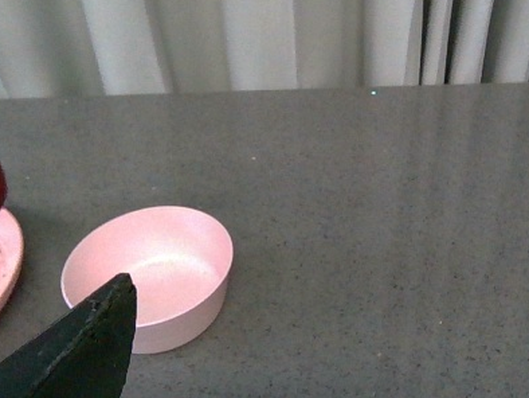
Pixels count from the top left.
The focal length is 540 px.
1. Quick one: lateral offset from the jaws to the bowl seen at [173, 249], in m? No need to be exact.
Left: 0.13 metres.
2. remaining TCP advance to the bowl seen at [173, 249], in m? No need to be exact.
Approximately 0.28 metres.
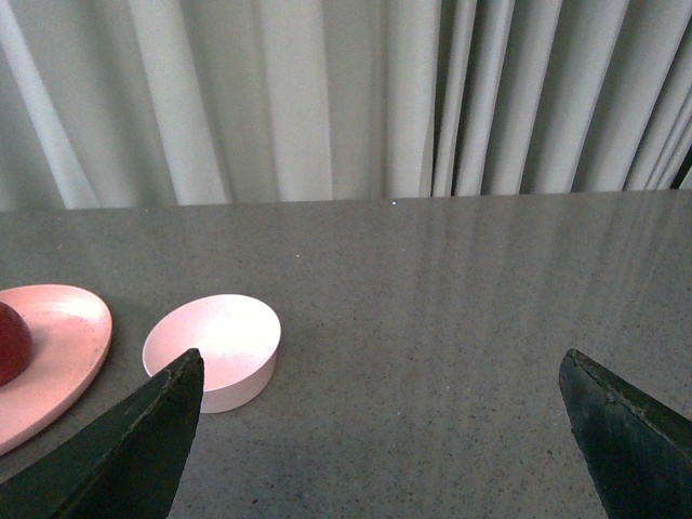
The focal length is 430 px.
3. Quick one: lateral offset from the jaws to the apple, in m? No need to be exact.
Left: 0.32 metres.
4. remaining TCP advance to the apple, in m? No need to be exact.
Approximately 0.23 metres.
